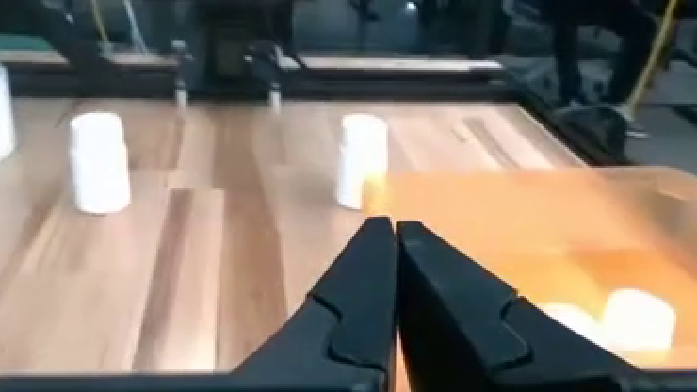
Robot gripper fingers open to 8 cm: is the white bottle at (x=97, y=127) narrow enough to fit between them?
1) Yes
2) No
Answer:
1
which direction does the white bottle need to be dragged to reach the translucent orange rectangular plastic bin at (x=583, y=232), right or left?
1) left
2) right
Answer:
2
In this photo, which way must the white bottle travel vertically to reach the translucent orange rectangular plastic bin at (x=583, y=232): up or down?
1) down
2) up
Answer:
1
